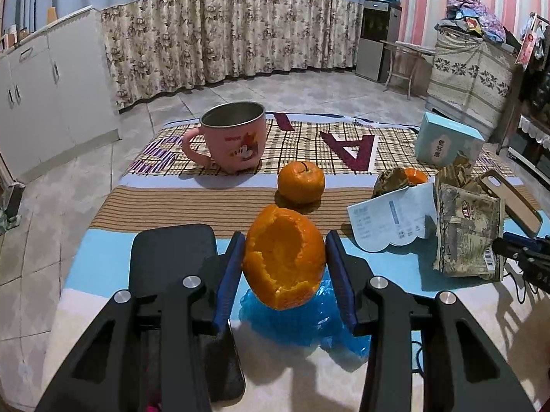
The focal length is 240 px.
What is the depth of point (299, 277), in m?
0.094
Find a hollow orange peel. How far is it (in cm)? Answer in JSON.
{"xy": [284, 257], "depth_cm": 10.1}
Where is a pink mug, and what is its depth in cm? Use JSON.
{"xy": [232, 139], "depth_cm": 25.1}
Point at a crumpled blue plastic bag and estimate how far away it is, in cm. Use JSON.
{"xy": [315, 319], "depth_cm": 12.6}
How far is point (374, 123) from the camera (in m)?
0.429
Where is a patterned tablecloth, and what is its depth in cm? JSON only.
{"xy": [103, 269], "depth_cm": 16.5}
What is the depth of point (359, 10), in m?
2.286
